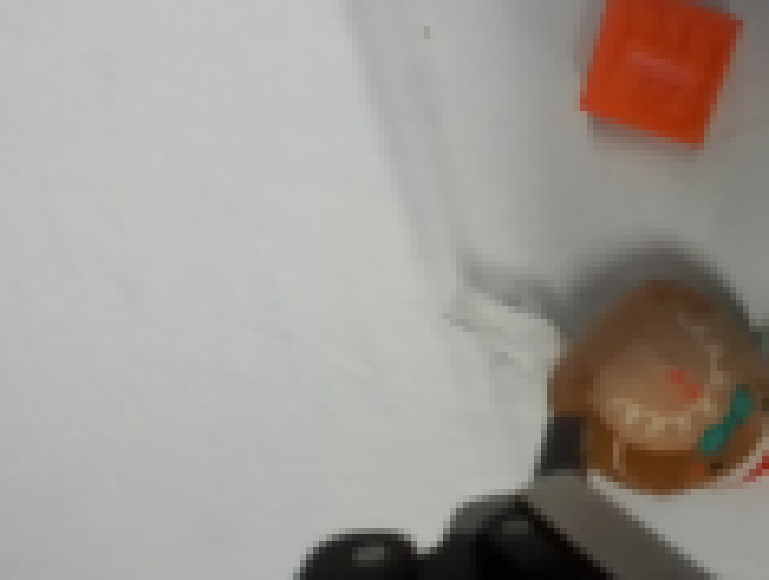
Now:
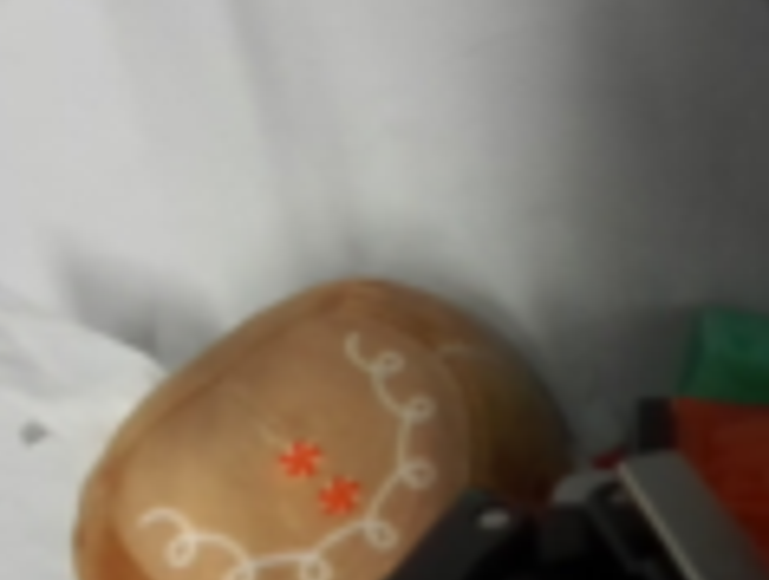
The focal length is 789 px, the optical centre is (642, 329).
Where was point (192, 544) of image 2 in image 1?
[635, 413]
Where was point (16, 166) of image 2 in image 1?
[444, 215]
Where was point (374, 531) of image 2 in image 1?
[706, 406]
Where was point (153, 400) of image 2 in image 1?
[586, 347]
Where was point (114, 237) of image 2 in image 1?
[498, 253]
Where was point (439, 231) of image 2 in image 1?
[682, 246]
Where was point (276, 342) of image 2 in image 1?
[648, 320]
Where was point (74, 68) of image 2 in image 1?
[480, 162]
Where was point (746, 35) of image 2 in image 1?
out of view
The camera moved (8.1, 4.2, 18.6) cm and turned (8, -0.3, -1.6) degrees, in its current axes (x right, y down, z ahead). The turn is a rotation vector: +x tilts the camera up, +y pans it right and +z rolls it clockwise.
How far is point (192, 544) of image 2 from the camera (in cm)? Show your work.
Same point in image 1: (635, 413)
Lens distortion: small
Without the rotation = (635, 413) rotated by (-8, 0.3, 1.6) degrees = (635, 527)
Disparity in x = 635 - 192 = 443 px
Pixels from centre = 635 - 642 = -7 px
Depth = (focal length · move right - pixels from centre · move ahead) / disparity = (789 · 8.1 - (-7) · 18.6) / 443 = (6390.9 - (-130.2)) / 443 = 6521.1 / 443 = 14.7 cm
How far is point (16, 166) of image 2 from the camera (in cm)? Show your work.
Same point in image 1: (444, 215)
Lens distortion: small
Without the rotation = (444, 215) rotated by (-8, 0.3, 1.6) degrees = (452, 321)
Disparity in x = 452 - 16 = 436 px
Pixels from centre = 452 - 642 = -190 px
Depth = (focal length · move right - pixels from centre · move ahead) / disparity = (789 · 8.1 - (-190) · 18.6) / 436 = (6390.9 - (-3534)) / 436 = 9924.9 / 436 = 22.8 cm
